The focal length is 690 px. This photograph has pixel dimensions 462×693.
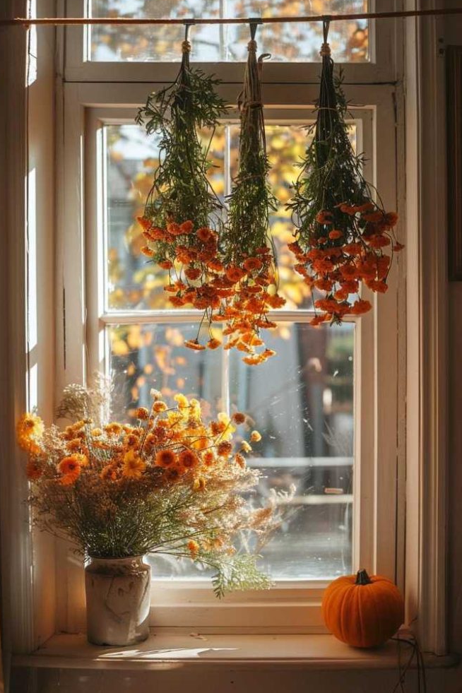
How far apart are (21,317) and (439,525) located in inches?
47.0

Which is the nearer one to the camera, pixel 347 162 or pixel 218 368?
pixel 347 162

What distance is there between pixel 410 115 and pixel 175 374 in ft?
3.13

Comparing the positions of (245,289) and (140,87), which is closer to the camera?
(245,289)

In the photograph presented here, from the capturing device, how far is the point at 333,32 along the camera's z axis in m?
1.93

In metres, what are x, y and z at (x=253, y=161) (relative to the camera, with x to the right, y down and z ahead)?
(0.06, -0.44, 1.65)

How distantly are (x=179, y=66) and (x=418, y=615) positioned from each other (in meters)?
1.60

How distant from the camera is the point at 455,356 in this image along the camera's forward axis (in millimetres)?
1785

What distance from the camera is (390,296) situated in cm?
191

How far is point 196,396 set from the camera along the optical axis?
77.3 inches

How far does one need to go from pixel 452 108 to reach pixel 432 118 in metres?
0.06

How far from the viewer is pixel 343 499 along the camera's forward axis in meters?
1.96

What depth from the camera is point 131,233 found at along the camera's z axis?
197 cm

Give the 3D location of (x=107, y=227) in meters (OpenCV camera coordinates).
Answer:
(-0.35, -0.34, 1.98)

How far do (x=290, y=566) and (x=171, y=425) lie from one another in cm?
58

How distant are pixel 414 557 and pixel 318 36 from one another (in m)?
1.46

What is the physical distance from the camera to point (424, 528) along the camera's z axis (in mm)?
1764

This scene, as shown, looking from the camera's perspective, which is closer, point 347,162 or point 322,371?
point 347,162

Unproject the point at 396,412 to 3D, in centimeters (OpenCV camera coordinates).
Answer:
(46, 19, 191)

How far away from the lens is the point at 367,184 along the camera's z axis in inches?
66.0

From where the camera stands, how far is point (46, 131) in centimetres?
188
